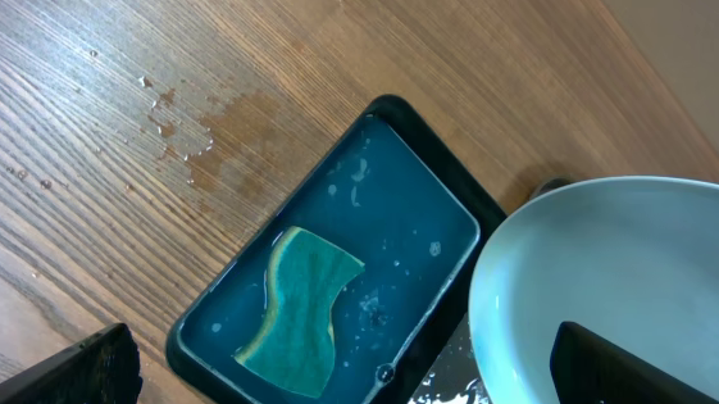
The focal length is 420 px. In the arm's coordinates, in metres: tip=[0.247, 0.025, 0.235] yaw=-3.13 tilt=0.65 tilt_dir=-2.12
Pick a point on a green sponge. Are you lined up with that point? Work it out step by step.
Green sponge: at (289, 355)
Spot straight below the gripper: (225, 264)
Gap right in the image ~ 0.052 m
Gap up in the image ~ -0.075 m
Image right, in the arm's axes = (cos(yaw), sin(yaw)) = (cos(-3.13), sin(-3.13)) = (-1.000, -0.012)
Image up, in the arm's axes = (-sin(yaw), cos(yaw)) = (0.012, -1.000)
Move = gap right * image right + gap up * image up = 0.052 * (-1.000, -0.012) + (-0.075) * (0.012, -1.000) = (-0.053, 0.074) m
Target = tip + move = (0.247, 0.025) + (-0.053, 0.074) = (0.194, 0.099) m
Distance to move = sqrt((-0.053)**2 + 0.074**2) = 0.091 m
Lined up (within 0.02 m)? 0.091 >= 0.02, so no
